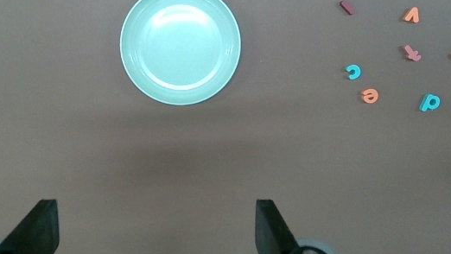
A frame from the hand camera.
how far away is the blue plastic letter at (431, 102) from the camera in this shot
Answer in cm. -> 56.9cm
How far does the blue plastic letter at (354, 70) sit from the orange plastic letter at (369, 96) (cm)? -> 5.3cm
